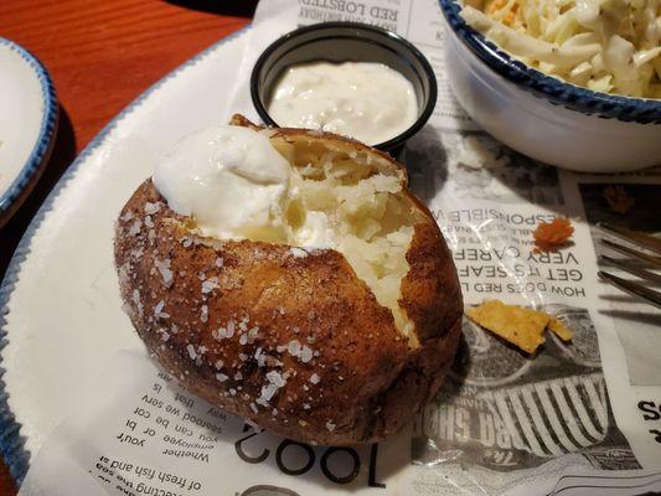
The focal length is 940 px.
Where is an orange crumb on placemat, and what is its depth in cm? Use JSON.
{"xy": [517, 324], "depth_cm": 31.8}
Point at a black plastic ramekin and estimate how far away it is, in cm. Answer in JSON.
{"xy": [347, 50], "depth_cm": 38.0}
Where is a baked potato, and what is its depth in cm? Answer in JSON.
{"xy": [300, 298], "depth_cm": 26.7}
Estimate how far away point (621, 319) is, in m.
0.325
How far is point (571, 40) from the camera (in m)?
0.340
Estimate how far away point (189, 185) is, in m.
0.281
